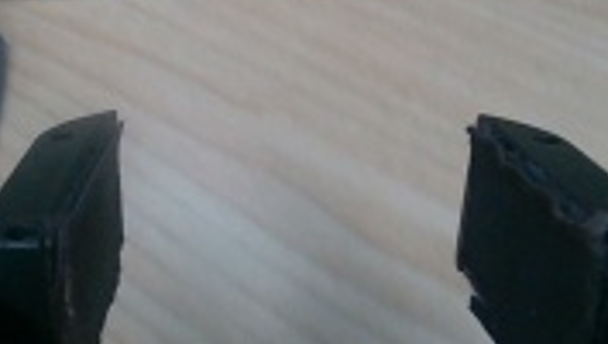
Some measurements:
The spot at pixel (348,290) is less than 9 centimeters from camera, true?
nope

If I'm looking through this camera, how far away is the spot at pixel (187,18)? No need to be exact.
approximately 21 centimeters

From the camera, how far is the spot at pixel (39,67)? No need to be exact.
approximately 19 centimeters

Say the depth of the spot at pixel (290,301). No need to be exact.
approximately 17 centimeters

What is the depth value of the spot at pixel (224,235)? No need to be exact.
approximately 18 centimeters

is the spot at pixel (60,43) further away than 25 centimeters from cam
nope

